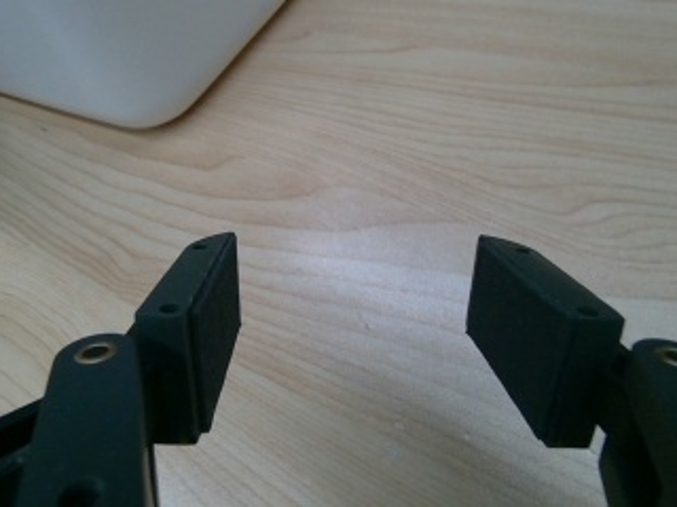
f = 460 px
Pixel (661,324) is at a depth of 14.5 cm.
